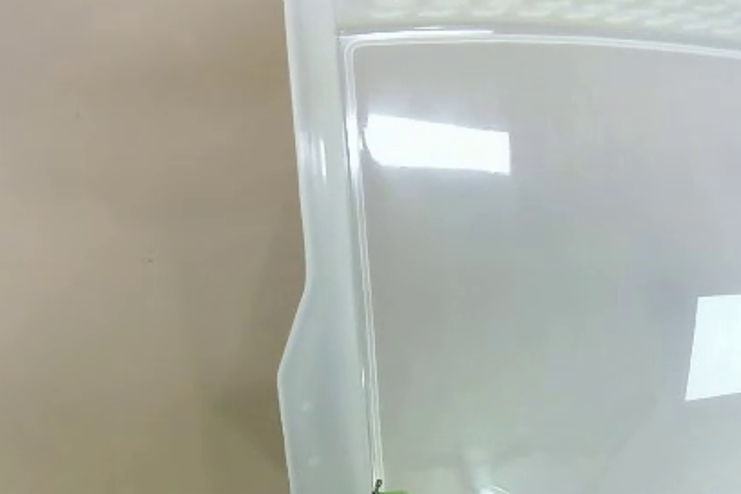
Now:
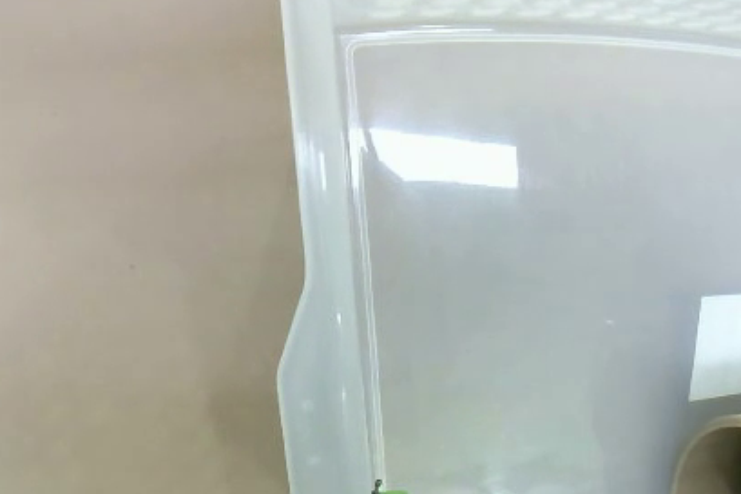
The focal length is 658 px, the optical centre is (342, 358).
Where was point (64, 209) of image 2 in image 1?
[76, 206]
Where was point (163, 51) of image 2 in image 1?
[173, 56]
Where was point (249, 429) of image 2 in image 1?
[252, 420]
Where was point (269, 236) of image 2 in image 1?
[273, 233]
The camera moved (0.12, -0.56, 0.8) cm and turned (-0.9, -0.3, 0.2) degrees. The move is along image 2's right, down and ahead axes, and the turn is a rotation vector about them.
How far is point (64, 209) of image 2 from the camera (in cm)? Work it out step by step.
Match in image 1: (76, 206)
Lens distortion: too large to triangulate
Depth by eye ~ 18.2 cm
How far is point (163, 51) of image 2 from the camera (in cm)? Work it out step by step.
Match in image 1: (173, 56)
Lens distortion: too large to triangulate
Depth by eye ~ 16.7 cm
